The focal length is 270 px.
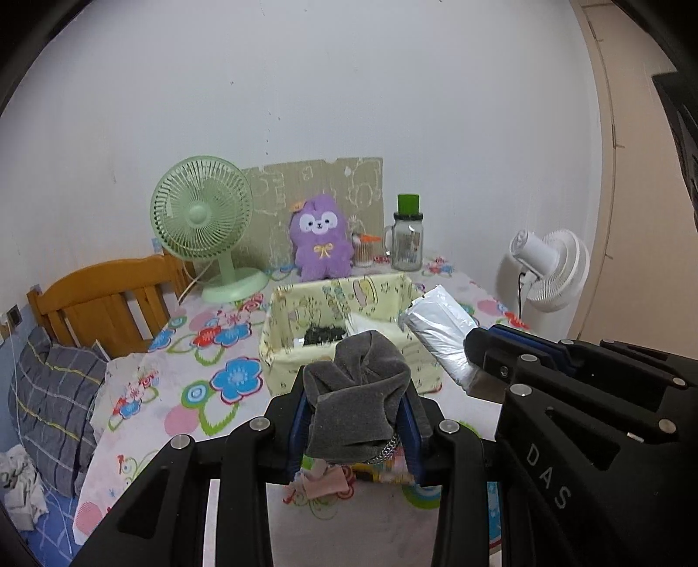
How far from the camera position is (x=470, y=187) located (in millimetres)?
712

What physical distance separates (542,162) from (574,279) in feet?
1.507

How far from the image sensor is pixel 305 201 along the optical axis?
2.084 ft

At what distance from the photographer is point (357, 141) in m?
0.608

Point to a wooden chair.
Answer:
[109, 297]

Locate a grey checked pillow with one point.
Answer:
[52,401]

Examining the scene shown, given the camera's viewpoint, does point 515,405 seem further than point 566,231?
No

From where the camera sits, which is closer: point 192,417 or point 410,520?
point 410,520

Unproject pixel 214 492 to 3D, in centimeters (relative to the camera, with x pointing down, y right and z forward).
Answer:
(18.9, -13.8, 19.6)

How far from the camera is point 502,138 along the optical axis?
0.642m

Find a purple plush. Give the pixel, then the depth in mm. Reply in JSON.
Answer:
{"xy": [323, 240], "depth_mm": 598}

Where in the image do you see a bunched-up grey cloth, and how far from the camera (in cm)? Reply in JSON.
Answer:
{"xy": [358, 392], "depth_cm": 9.2}

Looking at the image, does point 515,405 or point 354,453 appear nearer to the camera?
point 515,405

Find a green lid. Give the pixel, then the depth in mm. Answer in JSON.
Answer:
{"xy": [408, 204], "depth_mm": 580}

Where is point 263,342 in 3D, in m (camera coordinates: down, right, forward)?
(0.038, -0.089, 0.258)

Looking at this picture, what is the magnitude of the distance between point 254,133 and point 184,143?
0.196 metres

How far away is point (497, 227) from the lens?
31.07 inches

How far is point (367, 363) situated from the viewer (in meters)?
0.103

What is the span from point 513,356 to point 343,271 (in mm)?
540

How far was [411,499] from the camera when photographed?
0.639 ft

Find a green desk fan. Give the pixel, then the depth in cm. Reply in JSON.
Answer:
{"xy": [202, 222], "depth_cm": 42.7}

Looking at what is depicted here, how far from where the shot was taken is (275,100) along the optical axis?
0.513 meters

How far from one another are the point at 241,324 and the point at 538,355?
0.480 meters
